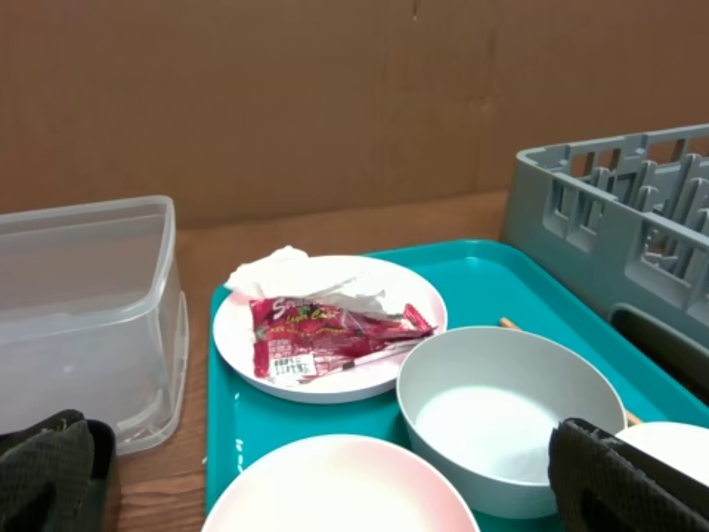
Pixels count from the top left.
**With a tolerance of 0.05 m, is the gripper pointed at the red wrapper @ 313,334? Answer yes or no.**
no

**The distance from the gripper fingertips to the teal tray @ 494,285 is what?**
About 0.387 m.

**left or right of the jaws: the round pale plate @ 353,384**
I'd say right.

